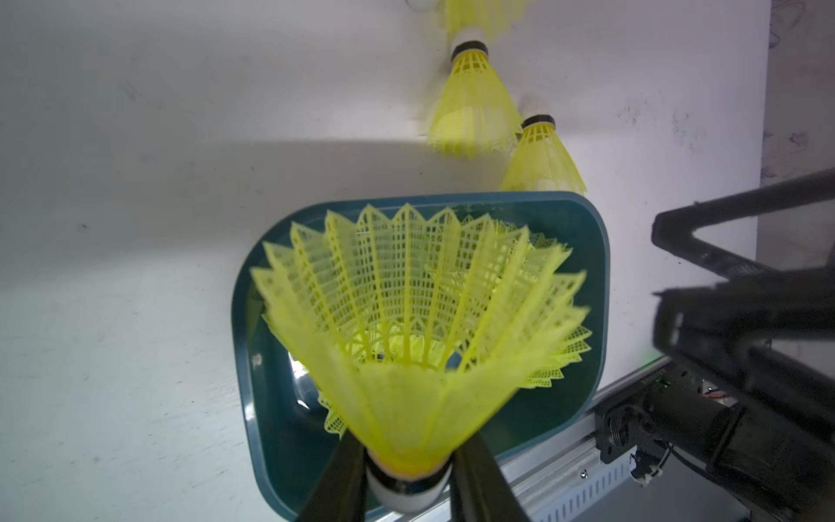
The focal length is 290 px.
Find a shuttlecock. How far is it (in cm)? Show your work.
Position in the image: (476, 120)
Endpoints: (444, 86), (515, 106)
Apparent size = √((515 − 444)² + (106 − 86)²) = 74 px
Physical size ≈ 4.8 cm
Depth = focal length × physical size / apparent size = 290 × 4.8 / 74 = 18.8 cm
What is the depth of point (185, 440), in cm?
18.0
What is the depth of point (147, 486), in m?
0.176
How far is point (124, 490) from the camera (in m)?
0.172
